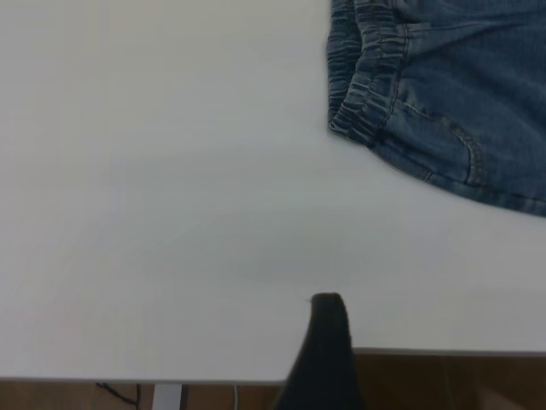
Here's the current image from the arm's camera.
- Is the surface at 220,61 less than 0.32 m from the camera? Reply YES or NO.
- NO
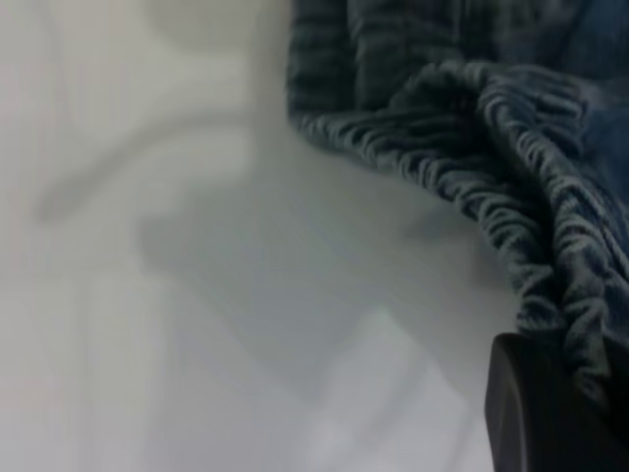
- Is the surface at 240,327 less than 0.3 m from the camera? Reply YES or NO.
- YES
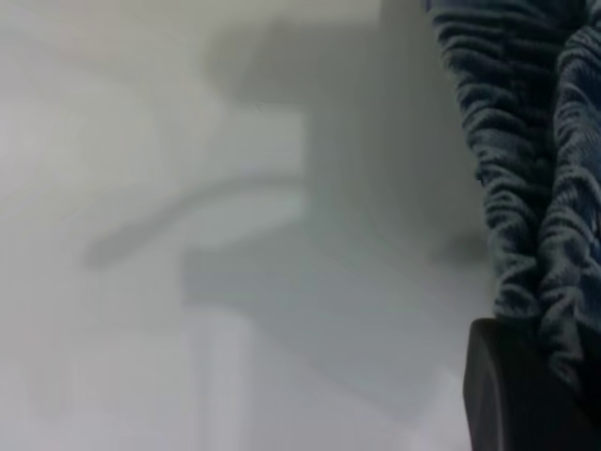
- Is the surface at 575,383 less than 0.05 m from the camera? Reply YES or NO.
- NO
